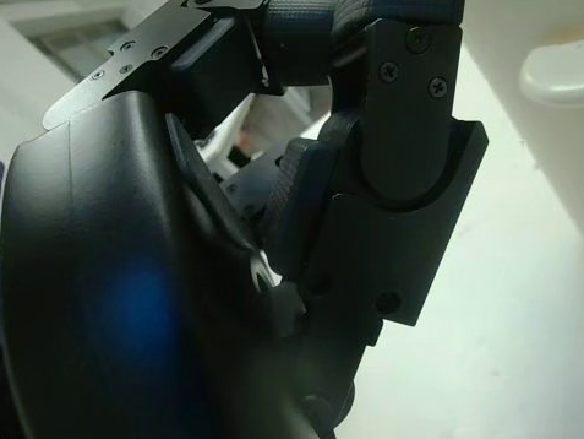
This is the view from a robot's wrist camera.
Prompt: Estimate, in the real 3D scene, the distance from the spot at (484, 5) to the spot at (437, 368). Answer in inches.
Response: ~6.4 inches

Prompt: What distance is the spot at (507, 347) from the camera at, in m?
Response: ~0.173 metres

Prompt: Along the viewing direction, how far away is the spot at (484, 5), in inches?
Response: ~3.7 inches

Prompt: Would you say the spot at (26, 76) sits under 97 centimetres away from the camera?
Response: nope

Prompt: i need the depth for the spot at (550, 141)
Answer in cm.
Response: ~12.4 centimetres

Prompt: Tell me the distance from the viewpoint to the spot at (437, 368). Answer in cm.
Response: ~18.9 centimetres

